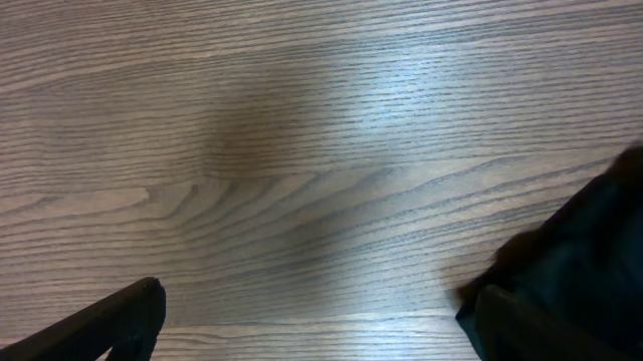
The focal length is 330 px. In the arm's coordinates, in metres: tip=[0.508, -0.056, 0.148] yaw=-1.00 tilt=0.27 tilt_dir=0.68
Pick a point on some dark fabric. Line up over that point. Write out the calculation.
Dark fabric: at (568, 266)
Spot straight below the gripper: (327, 188)
Gap right in the image ≈ 0.181 m
Gap up in the image ≈ -0.055 m
Image right, in the arm's axes = (cos(yaw), sin(yaw)) = (cos(-1.00), sin(-1.00)) = (0.540, -0.841)
Image up, in the arm's axes = (-sin(yaw), cos(yaw)) = (0.841, 0.540)
Move = gap right × image right + gap up × image up = 0.181 × (0.540, -0.841) + (-0.055) × (0.841, 0.540) = (0.051, -0.182) m
Goal = tip + move = (0.508, -0.056) + (0.051, -0.182) = (0.559, -0.238) m
Distance to move = √(0.051² + (-0.182)²) = 0.189 m
Lined up to begin with (within 0.02 m)? 0.189 ≥ 0.02, so no
